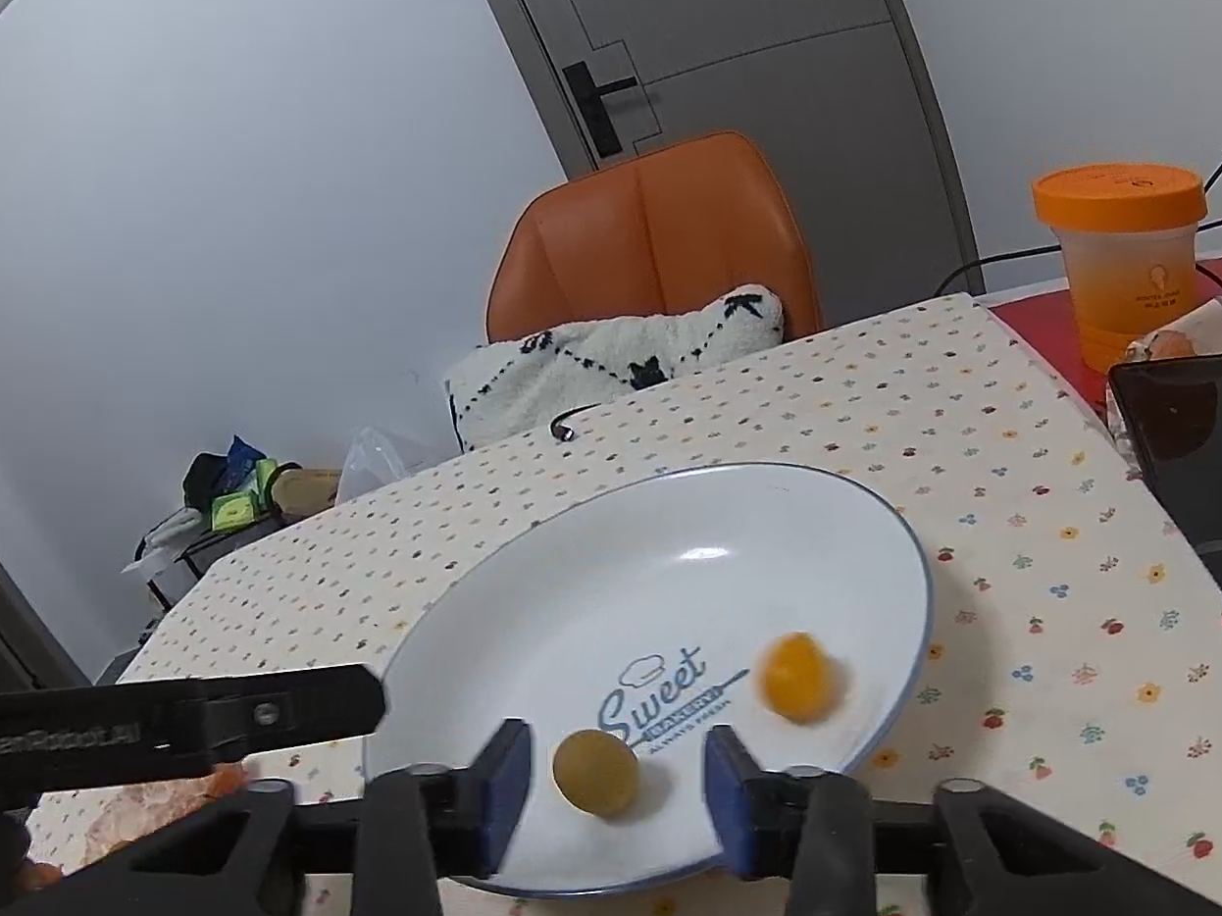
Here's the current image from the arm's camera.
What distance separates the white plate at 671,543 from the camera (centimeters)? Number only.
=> 31.9
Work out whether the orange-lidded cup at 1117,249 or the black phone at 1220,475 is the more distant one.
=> orange-lidded cup
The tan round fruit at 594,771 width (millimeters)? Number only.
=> 30
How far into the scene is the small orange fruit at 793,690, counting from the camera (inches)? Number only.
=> 8.8
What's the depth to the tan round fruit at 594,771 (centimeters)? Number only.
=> 22.1
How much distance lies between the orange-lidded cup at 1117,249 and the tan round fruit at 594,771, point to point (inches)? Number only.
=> 13.5
